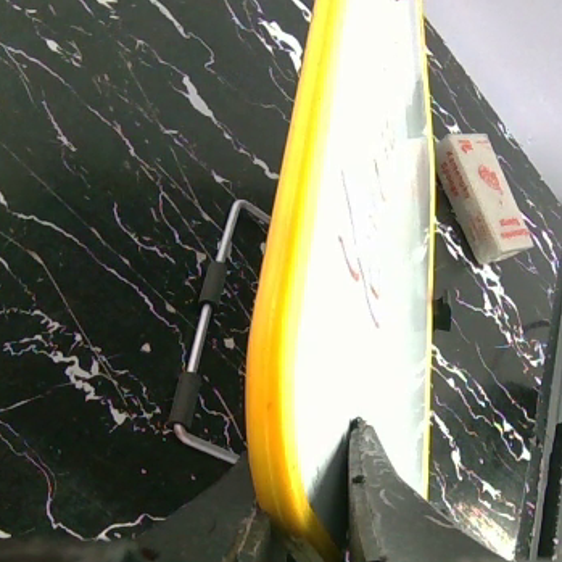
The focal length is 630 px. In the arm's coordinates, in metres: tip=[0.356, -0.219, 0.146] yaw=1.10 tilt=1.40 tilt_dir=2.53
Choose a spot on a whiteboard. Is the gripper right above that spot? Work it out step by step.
Whiteboard: at (340, 337)
Where the gripper would land: (84, 533)
Offset right in the picture ≈ -0.014 m, ignoring height (the point only appears right of the landing spot because of the viewpoint)
Offset up in the picture ≈ 0.011 m
Picture right, in the arm's axes = (cos(yaw), sin(yaw)) = (cos(1.10), sin(1.10)) = (0.454, 0.891)
Picture up, in the arm's axes = (-sin(yaw), cos(yaw)) = (-0.891, 0.454)
Move = offset right * picture right + offset up * picture up = -0.014 * (0.454, 0.891) + 0.011 * (-0.891, 0.454) = (-0.016, -0.007) m
Goal = tip + move = (0.356, -0.219) + (-0.016, -0.007) = (0.340, -0.226) m
Distance to move = sqrt((-0.016)^2 + (-0.007)^2) = 0.017 m
Lined up (within 0.02 m)? 0.017 < 0.02, so yes
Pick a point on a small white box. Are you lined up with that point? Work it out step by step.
Small white box: at (472, 177)
Where the gripper would land: (84, 533)
Offset right in the picture ≈ 0.267 m
Offset up in the picture ≈ 0.339 m
Picture right, in the arm's axes = (cos(yaw), sin(yaw)) = (cos(1.10), sin(1.10)) = (0.454, 0.891)
Picture up, in the arm's axes = (-sin(yaw), cos(yaw)) = (-0.891, 0.454)
Move = offset right * picture right + offset up * picture up = 0.267 * (0.454, 0.891) + 0.339 * (-0.891, 0.454) = (-0.181, 0.392) m
Goal = tip + move = (0.356, -0.219) + (-0.181, 0.392) = (0.175, 0.173) m
Distance to move = sqrt((-0.181)^2 + 0.392^2) = 0.432 m
Lined up (within 0.02 m)? 0.432 >= 0.02, so no
